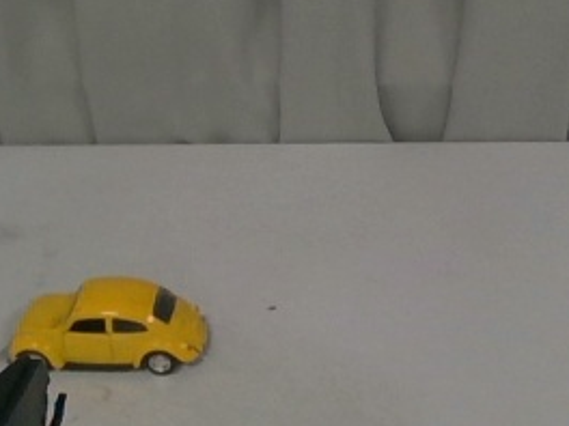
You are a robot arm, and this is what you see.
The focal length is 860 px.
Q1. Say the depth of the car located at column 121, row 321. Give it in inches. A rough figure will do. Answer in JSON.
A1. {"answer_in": 17}

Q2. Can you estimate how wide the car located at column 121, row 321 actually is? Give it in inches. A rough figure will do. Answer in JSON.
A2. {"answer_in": 2}

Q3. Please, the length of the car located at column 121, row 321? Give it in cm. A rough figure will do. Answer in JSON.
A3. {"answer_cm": 10}

